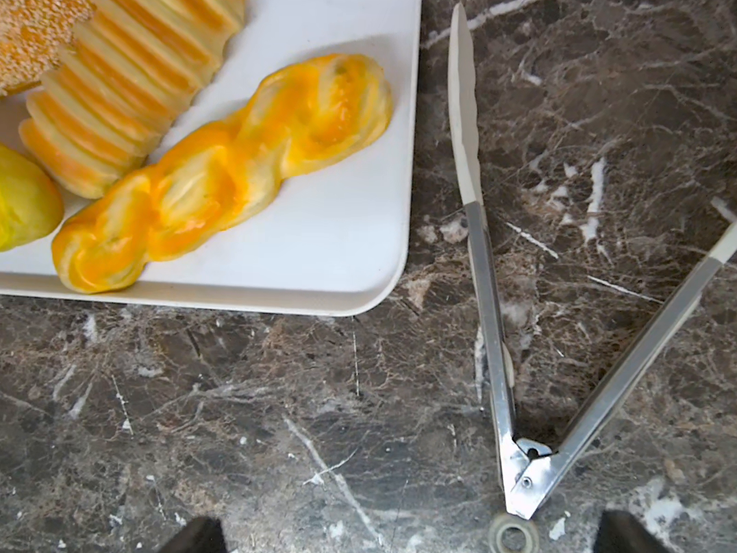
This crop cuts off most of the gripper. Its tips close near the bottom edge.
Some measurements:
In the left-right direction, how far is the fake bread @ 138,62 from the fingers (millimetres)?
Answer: Left 138 millimetres
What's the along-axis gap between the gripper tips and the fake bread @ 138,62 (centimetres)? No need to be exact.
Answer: 20 centimetres
